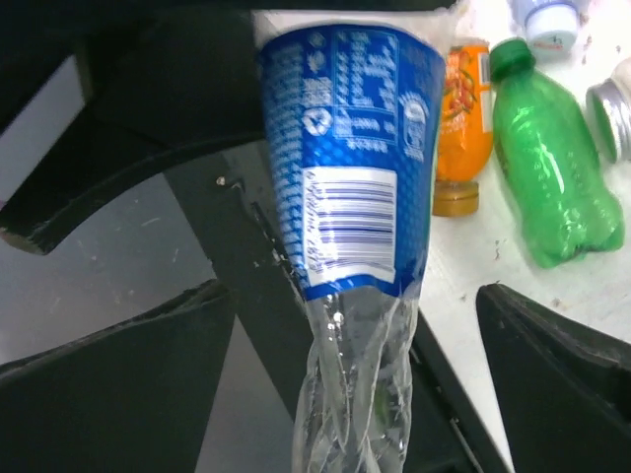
In the camera's view, which way, left or right, should the green bottle near (548, 157) be pushed to move it toward the gripper?
Answer:
left
If you kept only the pixel columns with index below width / 2, would the green bottle near (548, 157) still be visible?
Answer:
no
